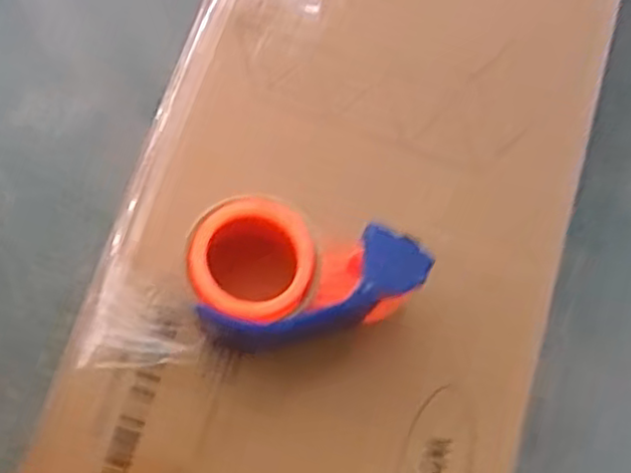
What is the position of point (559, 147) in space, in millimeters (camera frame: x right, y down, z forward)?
(163, -59, 490)

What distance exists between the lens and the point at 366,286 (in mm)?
390

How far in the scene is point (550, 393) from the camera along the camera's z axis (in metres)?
0.58

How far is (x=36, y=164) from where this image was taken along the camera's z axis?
0.57m

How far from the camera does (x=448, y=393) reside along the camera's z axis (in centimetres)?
45.5

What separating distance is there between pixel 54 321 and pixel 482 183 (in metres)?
0.34

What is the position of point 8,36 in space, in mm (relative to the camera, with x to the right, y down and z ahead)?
(-274, -178, 612)

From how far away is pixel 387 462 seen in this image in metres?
0.45

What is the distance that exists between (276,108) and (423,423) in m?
0.24

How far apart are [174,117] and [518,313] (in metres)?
0.27

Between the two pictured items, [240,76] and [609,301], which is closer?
[240,76]

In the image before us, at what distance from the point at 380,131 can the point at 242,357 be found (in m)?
0.19

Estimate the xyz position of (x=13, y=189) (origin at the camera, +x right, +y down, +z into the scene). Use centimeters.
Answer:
(-25.0, -4.0, 55.9)

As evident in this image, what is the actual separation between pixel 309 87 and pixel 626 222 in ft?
1.00

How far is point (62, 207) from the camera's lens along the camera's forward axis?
557 millimetres

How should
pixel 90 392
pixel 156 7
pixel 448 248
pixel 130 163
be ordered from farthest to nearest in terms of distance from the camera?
pixel 156 7 > pixel 130 163 > pixel 448 248 > pixel 90 392

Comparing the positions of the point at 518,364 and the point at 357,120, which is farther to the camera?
the point at 357,120

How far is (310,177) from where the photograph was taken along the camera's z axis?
50.0 centimetres

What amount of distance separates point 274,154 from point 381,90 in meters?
0.09

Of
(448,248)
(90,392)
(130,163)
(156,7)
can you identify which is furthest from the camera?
(156,7)

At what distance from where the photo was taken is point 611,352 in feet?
1.91

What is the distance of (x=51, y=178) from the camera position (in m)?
0.57
